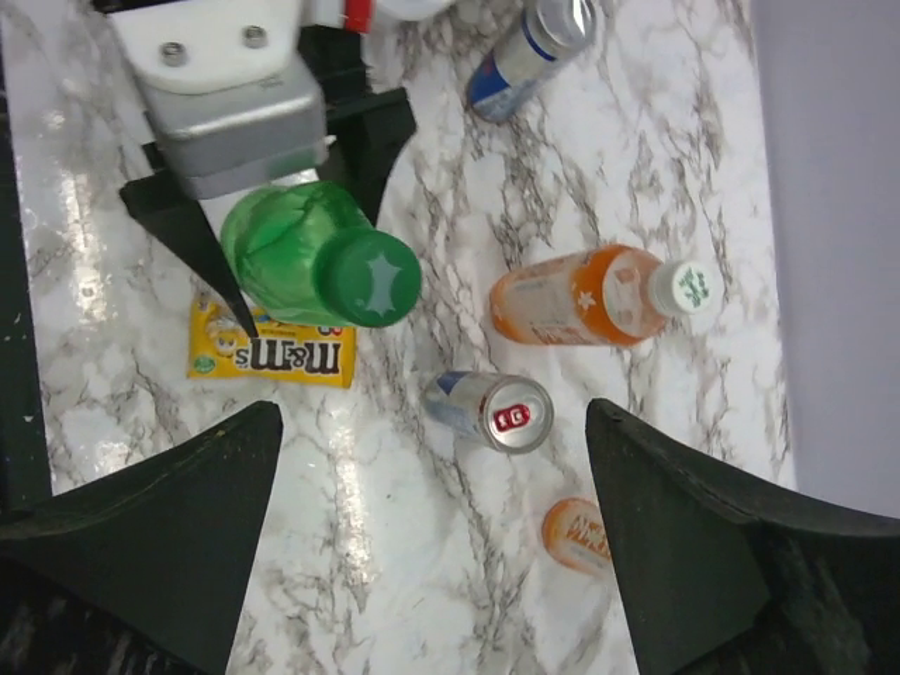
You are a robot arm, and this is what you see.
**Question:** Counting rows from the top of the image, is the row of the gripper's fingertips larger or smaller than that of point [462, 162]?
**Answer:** larger

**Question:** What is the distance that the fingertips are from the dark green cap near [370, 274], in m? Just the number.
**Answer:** 0.047

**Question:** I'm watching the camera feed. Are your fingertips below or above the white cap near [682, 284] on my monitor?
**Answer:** below

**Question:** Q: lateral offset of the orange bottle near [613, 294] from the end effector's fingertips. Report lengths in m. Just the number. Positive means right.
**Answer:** +0.104

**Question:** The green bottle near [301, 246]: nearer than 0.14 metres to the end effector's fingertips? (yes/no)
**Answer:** yes

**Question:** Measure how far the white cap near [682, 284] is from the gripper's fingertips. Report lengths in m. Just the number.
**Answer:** 0.201

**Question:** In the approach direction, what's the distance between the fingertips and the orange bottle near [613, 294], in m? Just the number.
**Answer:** 0.153

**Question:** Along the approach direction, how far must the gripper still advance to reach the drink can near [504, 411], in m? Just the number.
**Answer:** 0.116

